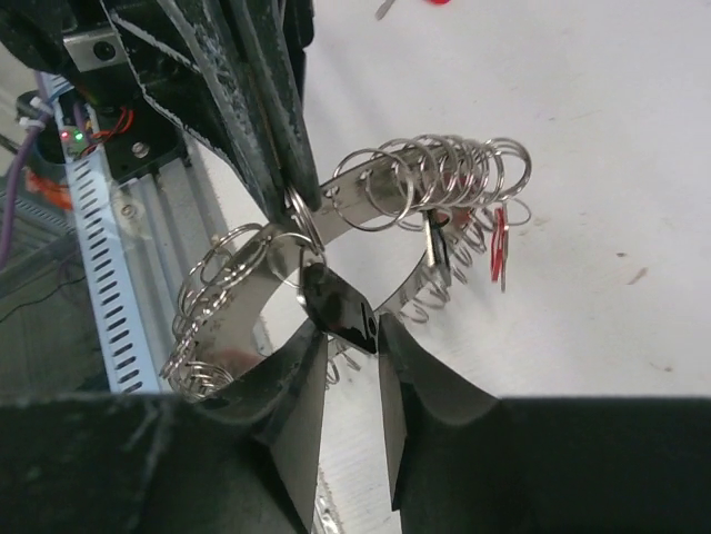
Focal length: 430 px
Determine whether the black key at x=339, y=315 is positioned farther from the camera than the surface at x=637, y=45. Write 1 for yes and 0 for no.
0

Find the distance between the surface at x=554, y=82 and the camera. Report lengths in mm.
approximately 322 mm

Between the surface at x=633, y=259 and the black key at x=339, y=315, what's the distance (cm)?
approximately 22.9 cm

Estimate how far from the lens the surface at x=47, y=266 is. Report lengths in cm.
approximately 87.5 cm

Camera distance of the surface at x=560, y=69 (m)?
approximately 0.324 m

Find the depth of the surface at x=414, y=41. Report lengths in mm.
approximately 361 mm

